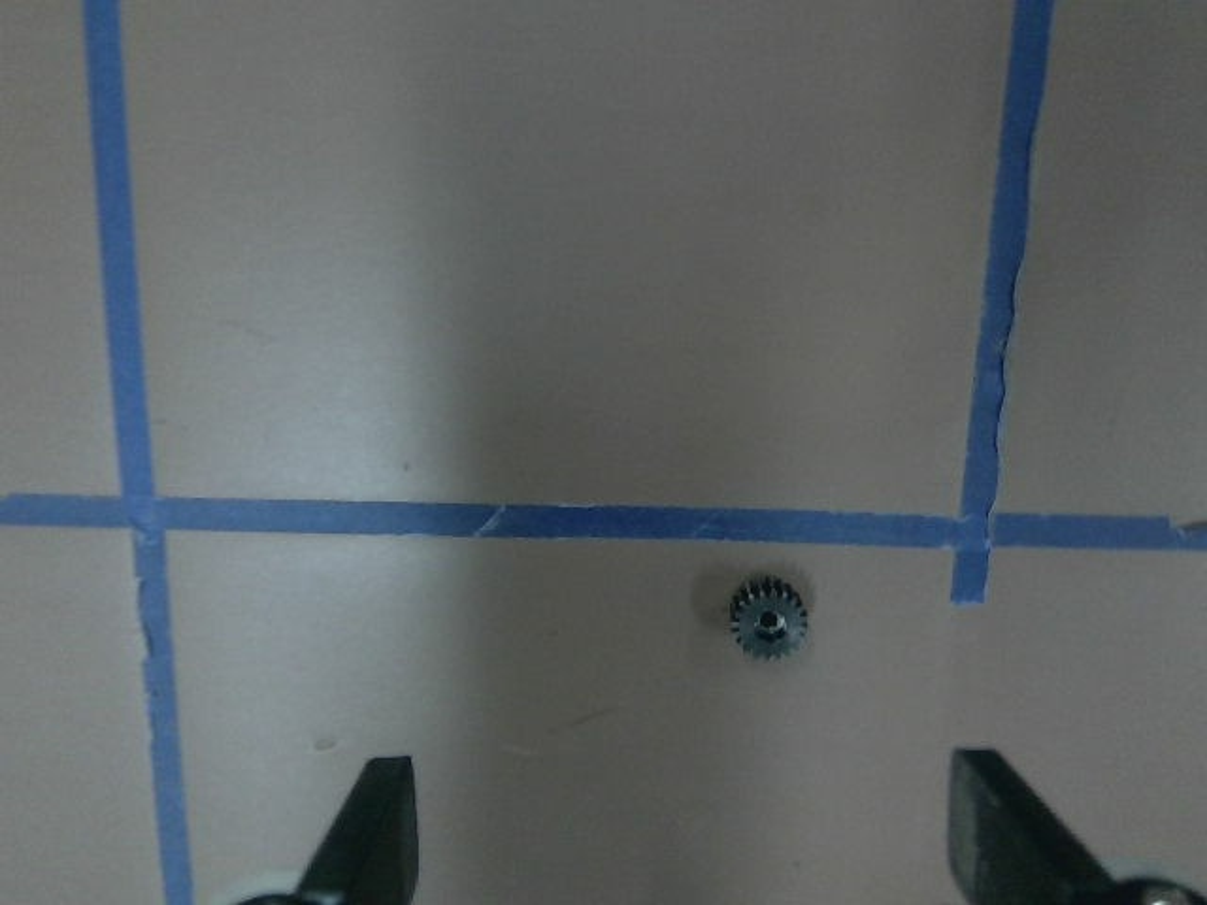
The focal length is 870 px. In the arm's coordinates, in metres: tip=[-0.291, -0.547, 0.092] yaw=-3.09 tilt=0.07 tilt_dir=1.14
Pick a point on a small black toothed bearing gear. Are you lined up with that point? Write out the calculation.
Small black toothed bearing gear: pixel (768, 621)
Spot straight below the gripper: (663, 592)
Error right in the picture ~ 0.031 m
Error up in the picture ~ -0.007 m
Picture right, in the arm's axes = (cos(yaw), sin(yaw)) = (cos(-3.09), sin(-3.09)) = (-0.999, -0.052)
Picture up, in the arm's axes = (-sin(yaw), cos(yaw)) = (0.052, -0.999)
Move = error right * picture right + error up * picture up = 0.031 * (-0.999, -0.052) + (-0.007) * (0.052, -0.999) = (-0.031, 0.005) m
Target = tip + move = (-0.291, -0.547) + (-0.031, 0.005) = (-0.322, -0.542) m
Length of the move = sqrt((-0.031)**2 + 0.005**2) = 0.031 m
Lined up (within 0.02 m)? 0.031 >= 0.02, so no
